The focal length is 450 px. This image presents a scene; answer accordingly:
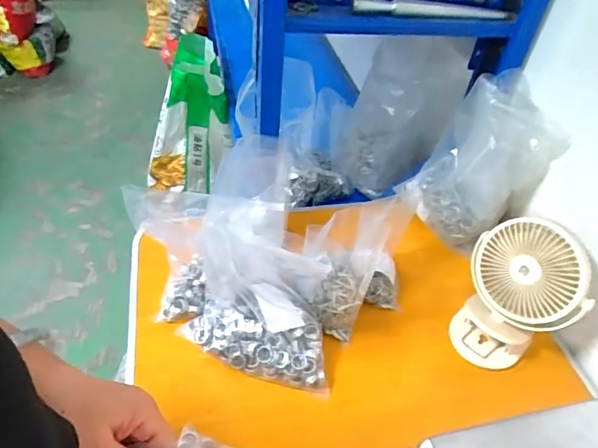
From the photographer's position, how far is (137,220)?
1.665 feet

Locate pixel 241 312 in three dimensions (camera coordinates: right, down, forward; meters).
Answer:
(-0.074, 0.114, 0.580)

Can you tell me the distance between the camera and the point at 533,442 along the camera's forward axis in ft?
1.416

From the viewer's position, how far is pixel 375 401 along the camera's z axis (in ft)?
1.869

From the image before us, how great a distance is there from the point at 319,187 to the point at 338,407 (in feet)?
1.772

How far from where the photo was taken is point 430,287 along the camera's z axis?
2.281 ft

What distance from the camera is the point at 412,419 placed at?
55.7 centimetres

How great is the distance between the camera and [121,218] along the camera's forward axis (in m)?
1.631

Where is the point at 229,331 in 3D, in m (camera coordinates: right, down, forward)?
(-0.090, 0.139, 0.581)

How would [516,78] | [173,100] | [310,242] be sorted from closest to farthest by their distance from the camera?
[310,242]
[516,78]
[173,100]

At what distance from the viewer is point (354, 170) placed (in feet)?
3.338

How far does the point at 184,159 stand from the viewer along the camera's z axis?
1.438 m

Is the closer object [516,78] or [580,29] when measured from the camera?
[580,29]

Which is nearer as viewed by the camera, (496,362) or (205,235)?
(205,235)

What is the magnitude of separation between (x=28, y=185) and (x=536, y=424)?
6.303 feet

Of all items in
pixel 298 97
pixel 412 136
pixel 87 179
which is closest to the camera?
pixel 412 136

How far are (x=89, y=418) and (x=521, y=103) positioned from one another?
0.687 meters

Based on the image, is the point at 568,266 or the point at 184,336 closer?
the point at 568,266

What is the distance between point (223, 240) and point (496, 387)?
15.96 inches

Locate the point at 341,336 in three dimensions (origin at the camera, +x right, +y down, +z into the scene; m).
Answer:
(0.060, 0.159, 0.635)

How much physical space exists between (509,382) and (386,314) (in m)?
0.180

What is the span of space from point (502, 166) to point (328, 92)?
1.236 ft

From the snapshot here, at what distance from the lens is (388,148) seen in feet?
3.034
